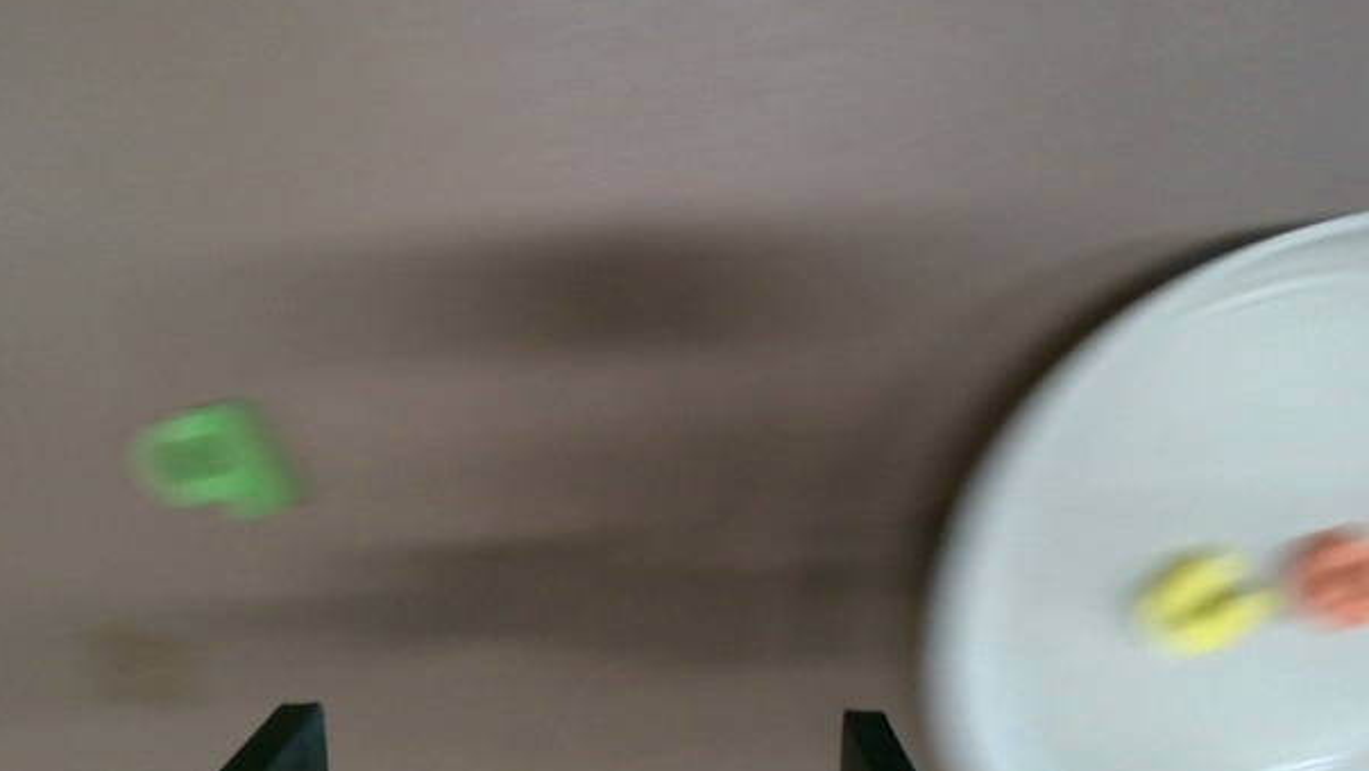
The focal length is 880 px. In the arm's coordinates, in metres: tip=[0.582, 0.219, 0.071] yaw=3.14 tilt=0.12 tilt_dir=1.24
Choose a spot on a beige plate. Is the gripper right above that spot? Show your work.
Beige plate: pixel (1143, 540)
Going straight down, the gripper lands at: (617, 567)
Error right in the picture ≈ 0.136 m
Error up in the picture ≈ 0.010 m
Picture right, in the arm's axes = (cos(yaw), sin(yaw)) = (cos(3.14), sin(3.14)) = (-1.000, 0.002)
Picture up, in the arm's axes = (-sin(yaw), cos(yaw)) = (-0.002, -1.000)
Move = error right × picture right + error up × picture up = 0.136 × (-1.000, 0.002) + 0.010 × (-0.002, -1.000) = (-0.136, -0.010) m
Goal = tip + move = (0.582, 0.219) + (-0.136, -0.010) = (0.446, 0.209) m
Length of the move = √((-0.136)² + (-0.010)²) = 0.136 m
Lined up (within 0.02 m)? 0.136 ≥ 0.02, so no
